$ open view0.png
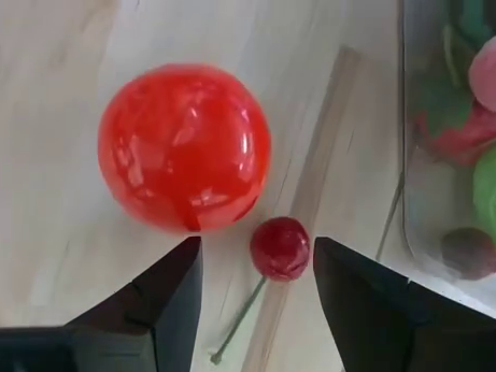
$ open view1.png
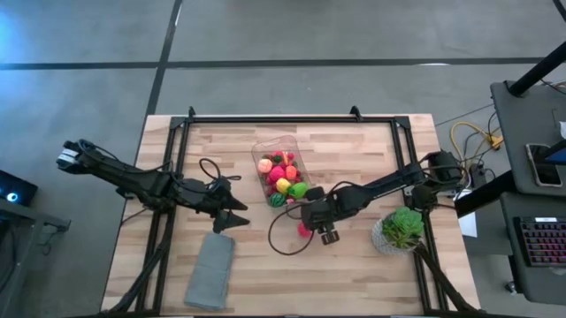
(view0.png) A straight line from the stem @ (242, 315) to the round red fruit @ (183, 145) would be 81 millimeters long.
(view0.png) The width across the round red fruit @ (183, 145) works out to 51 millimeters.
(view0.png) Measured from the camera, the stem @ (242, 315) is 143 millimeters away.
